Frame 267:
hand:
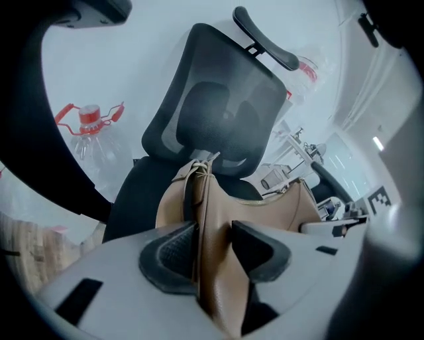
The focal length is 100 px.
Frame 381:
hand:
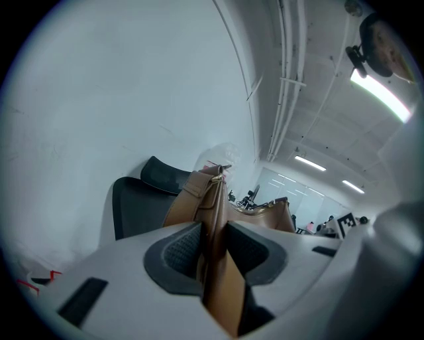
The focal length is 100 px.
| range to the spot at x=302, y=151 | 114 inches. |
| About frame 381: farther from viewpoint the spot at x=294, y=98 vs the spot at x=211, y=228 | The spot at x=294, y=98. |
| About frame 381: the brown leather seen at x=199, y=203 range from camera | 4 inches. |
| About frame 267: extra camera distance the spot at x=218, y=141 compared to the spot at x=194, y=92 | 4 inches. |
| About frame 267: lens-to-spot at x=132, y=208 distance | 6 inches. |
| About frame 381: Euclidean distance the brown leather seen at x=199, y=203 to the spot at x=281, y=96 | 81 inches. |
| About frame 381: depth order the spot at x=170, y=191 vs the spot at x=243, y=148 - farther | The spot at x=243, y=148. |
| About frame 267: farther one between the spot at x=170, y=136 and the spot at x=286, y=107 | The spot at x=286, y=107. |
